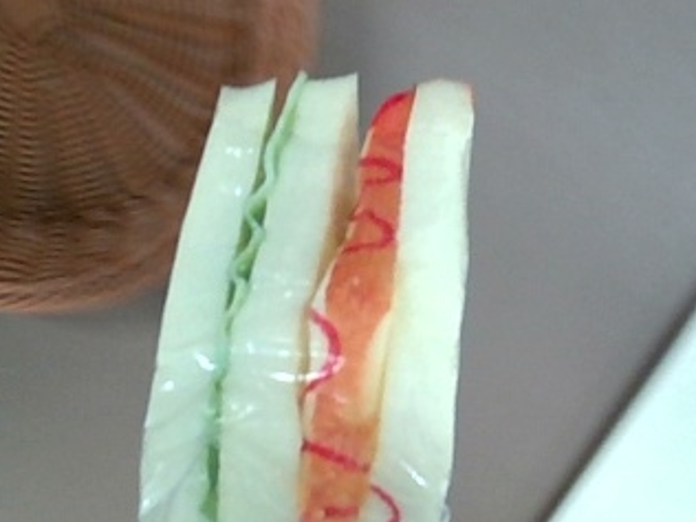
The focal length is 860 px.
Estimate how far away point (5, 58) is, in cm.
43.6
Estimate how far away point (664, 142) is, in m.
0.447
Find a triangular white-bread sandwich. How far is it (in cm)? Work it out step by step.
Pixel: (302, 408)
Edge pixels: (148, 421), (449, 444)
Span in the image = √((449 − 148)² + (444 − 421)²) = 302 px
Real span ≈ 4.5 cm
Depth = focal length × real span ÷ span in the image = 860 × 4.5 ÷ 302 = 12.8 cm
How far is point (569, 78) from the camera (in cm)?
44.1
